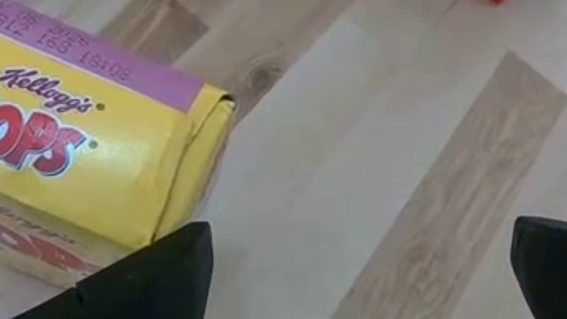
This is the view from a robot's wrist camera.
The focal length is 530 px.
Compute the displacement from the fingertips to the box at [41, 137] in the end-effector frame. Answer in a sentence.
The box at [41, 137] is 63 mm left, 23 mm up and 0 mm forward.

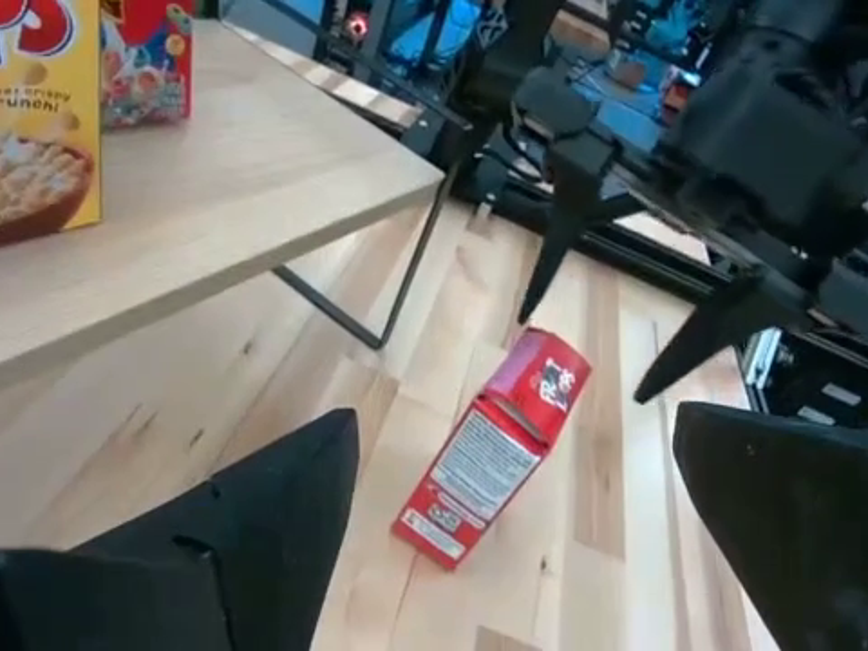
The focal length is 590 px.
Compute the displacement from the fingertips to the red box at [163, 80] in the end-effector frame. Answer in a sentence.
The red box at [163, 80] is 145 mm left, 72 mm up and 187 mm forward.

